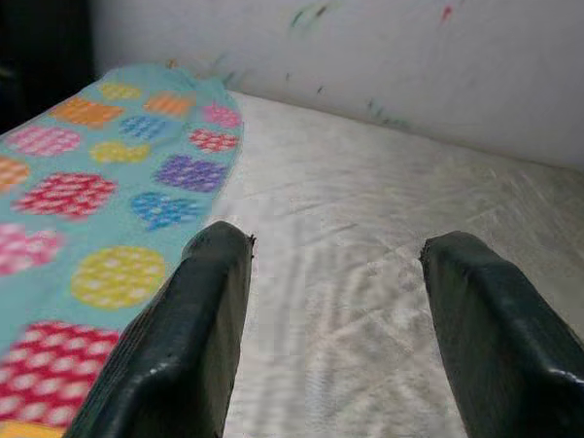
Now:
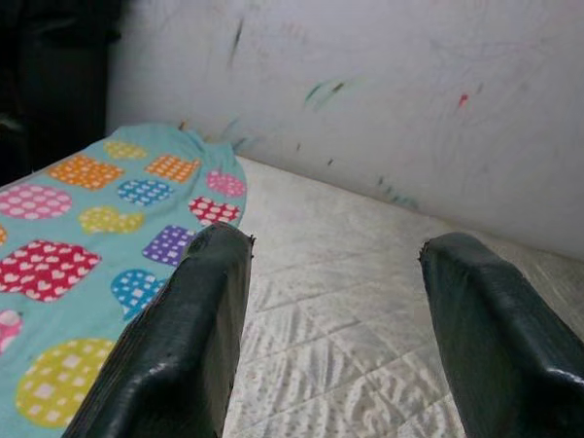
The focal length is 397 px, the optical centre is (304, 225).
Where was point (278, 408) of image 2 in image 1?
[291, 290]
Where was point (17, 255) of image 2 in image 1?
[42, 185]
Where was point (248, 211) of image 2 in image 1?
[245, 140]
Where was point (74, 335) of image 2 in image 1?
[108, 244]
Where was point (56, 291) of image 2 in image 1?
[84, 211]
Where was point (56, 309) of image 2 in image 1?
[88, 225]
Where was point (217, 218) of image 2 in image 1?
[217, 147]
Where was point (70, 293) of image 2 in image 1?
[96, 212]
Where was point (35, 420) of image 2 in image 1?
[89, 304]
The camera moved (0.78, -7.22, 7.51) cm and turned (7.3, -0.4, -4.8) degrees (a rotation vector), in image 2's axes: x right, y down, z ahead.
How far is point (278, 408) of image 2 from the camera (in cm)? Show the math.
In image 1: (291, 290)
Lens distortion: small
Corrected for the turn = (291, 290) rotated by (-7.3, 0.4, 4.8) degrees = (286, 342)
Shift in y = 342 − 408 = -66 px
Pixels from centre = 342 − 225 = 117 px
Depth = (focal length × move down − pixels from centre × move ahead) / shift = (397 × (-7.22) − 117 × 7.51) / (-66) = (-2866.34 − 878.67) / (-66) = -3745.01 / (-66) = 56.7 cm
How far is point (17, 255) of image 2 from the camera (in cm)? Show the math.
In image 1: (42, 185)
Lens distortion: small
Corrected for the turn = (42, 185) rotated by (-7.3, 0.4, 4.8) degrees = (50, 214)
Shift in y = 214 − 255 = -41 px
Pixels from centre = 214 − 225 = -11 px
Depth = (focal length × move down − pixels from centre × move ahead) / shift = (397 × (-7.22) − (-11) × 7.51) / (-41) = (-2866.34 − (-82.61)) / (-41) = -2783.73 / (-41) = 67.9 cm
